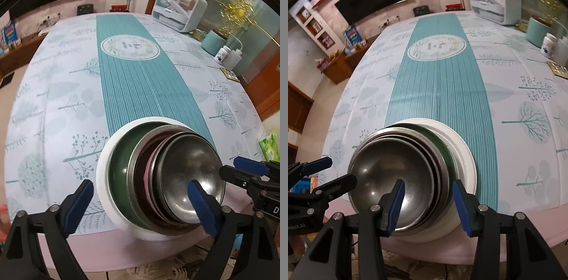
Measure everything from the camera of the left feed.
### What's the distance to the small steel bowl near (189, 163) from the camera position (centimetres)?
Somewhere near 15.4 centimetres.

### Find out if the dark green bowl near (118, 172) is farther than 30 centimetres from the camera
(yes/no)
No

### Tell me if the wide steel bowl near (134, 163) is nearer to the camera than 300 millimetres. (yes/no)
Yes

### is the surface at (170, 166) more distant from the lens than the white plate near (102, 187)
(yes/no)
No

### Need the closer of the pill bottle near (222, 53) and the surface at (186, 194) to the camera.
I'd say the surface at (186, 194).

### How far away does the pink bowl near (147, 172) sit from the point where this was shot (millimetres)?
I'd estimate 134 millimetres.

